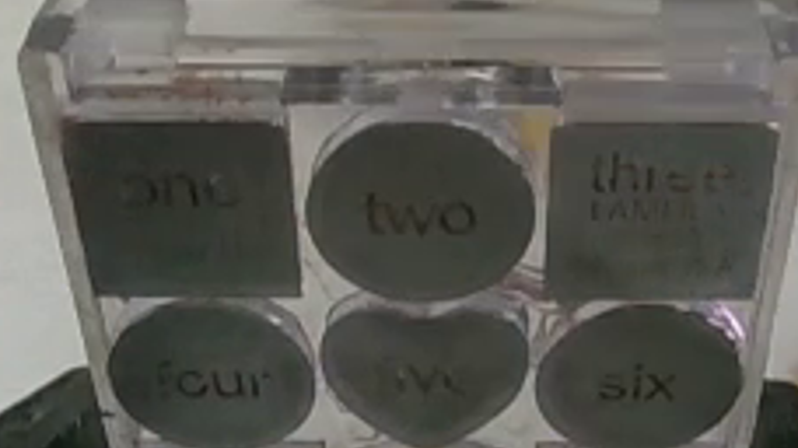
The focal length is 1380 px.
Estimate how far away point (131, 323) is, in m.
0.11
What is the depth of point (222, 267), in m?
0.11
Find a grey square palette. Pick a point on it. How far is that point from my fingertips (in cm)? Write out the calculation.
Where the fingertips would meet: pixel (431, 402), depth ≈ 14.9 cm
Grey square palette: pixel (425, 288), depth ≈ 10.9 cm
Ahead = object depth − fingertip depth = 10.9 − 14.9 = -4.0 cm
Right of the fingertips ≈ 0.1 cm
Down from the fingertips ≈ -1.3 cm
Straight-line distance = √(ahead² + right² + down²) = √((-4.0)² + 0.1² + (-1.3)²) = 4.2 cm
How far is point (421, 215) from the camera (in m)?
0.10
